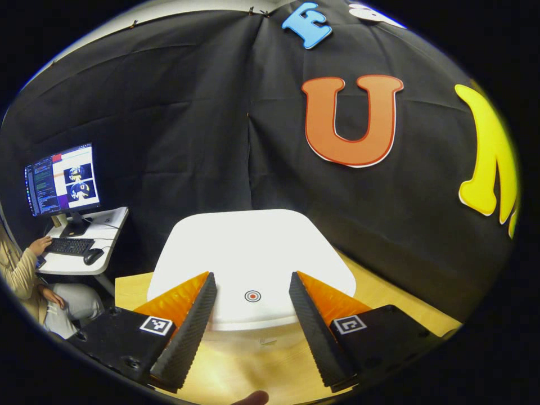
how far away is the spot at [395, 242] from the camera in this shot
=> 13.9 in.
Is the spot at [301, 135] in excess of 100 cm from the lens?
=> No.
